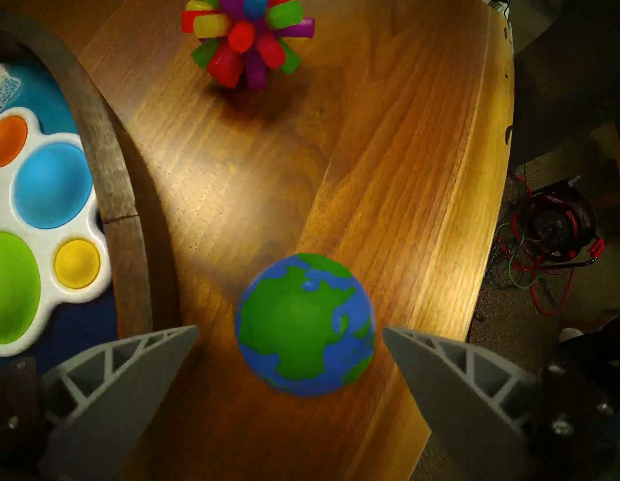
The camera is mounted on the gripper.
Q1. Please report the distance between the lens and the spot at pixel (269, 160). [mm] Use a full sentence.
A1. The range from the camera to the spot at pixel (269, 160) is 174 millimetres.

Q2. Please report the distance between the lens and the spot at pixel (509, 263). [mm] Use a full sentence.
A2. The range from the camera to the spot at pixel (509, 263) is 1102 millimetres.

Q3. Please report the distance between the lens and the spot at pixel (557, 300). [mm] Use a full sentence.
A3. The range from the camera to the spot at pixel (557, 300) is 1157 millimetres.

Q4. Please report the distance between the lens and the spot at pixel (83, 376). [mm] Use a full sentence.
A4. The range from the camera to the spot at pixel (83, 376) is 61 millimetres.

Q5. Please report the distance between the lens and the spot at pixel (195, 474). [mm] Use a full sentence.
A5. The range from the camera to the spot at pixel (195, 474) is 133 millimetres.

